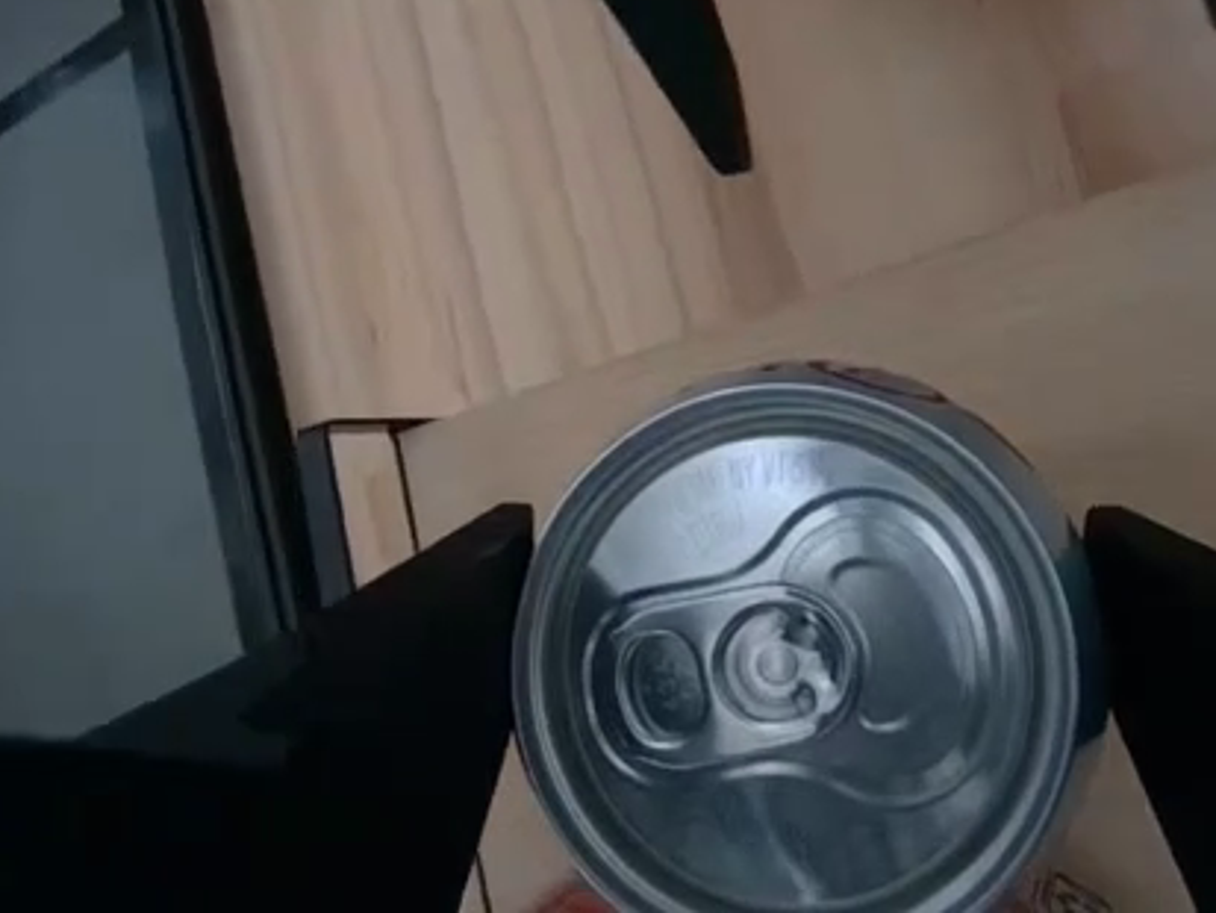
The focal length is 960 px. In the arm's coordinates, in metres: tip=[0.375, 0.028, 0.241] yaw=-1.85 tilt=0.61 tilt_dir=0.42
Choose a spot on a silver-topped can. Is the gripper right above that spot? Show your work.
Silver-topped can: at (796, 649)
Spot straight below the gripper: (816, 557)
Gap right in the image ≈ 0.007 m, after correcting for the viewing angle (in raw pixels, the point is left of the landing spot)
Gap up in the image ≈ -0.005 m
Image right, in the arm's axes = (cos(yaw), sin(yaw)) = (cos(-1.85), sin(-1.85)) = (-0.276, -0.961)
Image up, in the arm's axes = (-sin(yaw), cos(yaw)) = (0.961, -0.276)
Move = gap right * image right + gap up * image up = 0.007 * (-0.276, -0.961) + (-0.005) * (0.961, -0.276) = (-0.007, -0.005) m
Target = tip + move = (0.375, 0.028) + (-0.007, -0.005) = (0.368, 0.023) m
Distance to move = sqrt((-0.007)^2 + (-0.005)^2) = 0.009 m
Lined up (within 0.02 m)? 0.009 < 0.02, so yes
